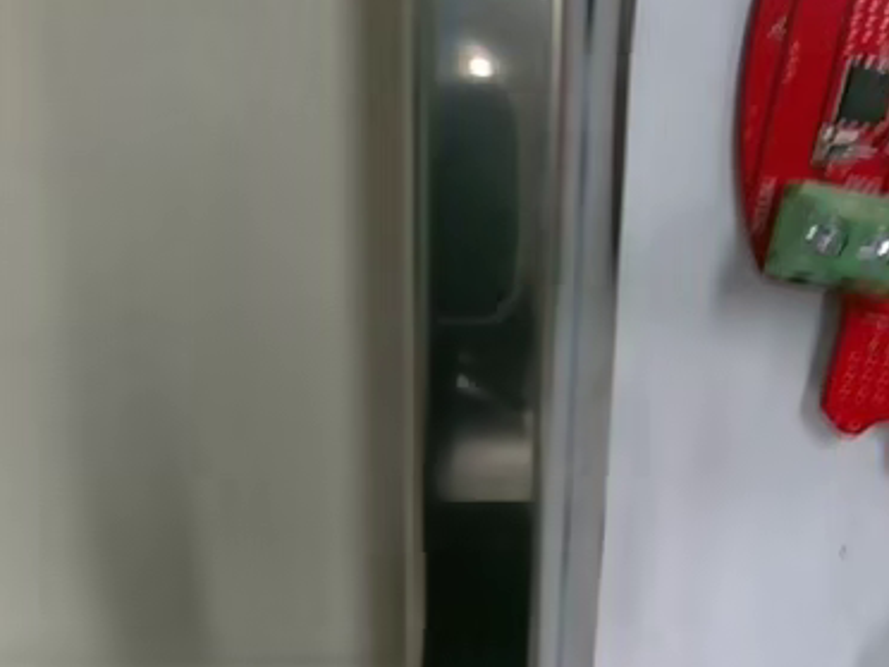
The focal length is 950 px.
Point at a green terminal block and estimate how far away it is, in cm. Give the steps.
Position in the image: (811, 233)
Opposite edges: (858, 291), (876, 194)
Size in the image = √((876 − 858)² + (291 − 194)²) = 99 px
True size ≈ 1.1 cm
Depth = focal length × true size ÷ size in the image = 950 × 1.1 ÷ 99 = 10.6 cm
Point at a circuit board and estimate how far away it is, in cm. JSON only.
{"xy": [887, 106], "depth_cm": 10.3}
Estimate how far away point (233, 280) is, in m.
0.11
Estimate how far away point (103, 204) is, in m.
0.11
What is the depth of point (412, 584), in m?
0.12
